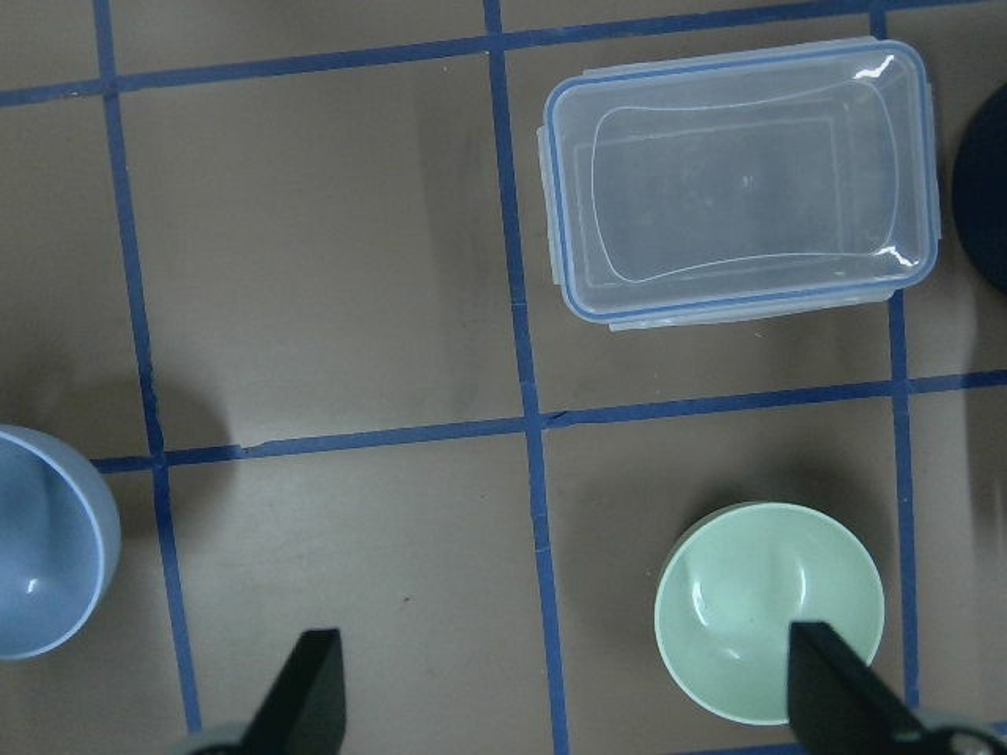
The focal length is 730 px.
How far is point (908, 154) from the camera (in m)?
0.381
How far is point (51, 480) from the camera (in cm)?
47.5
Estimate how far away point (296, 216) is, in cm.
46.4
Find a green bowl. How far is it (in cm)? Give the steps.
Position in the image: (757, 567)
Edges: (670, 673), (856, 539)
Apparent size = √((856 - 670)² + (673 - 539)²) = 229 px
Actual size ≈ 13.6 cm
Distance = focal length × actual size / apparent size = 730 × 13.6 / 229 = 43.4 cm
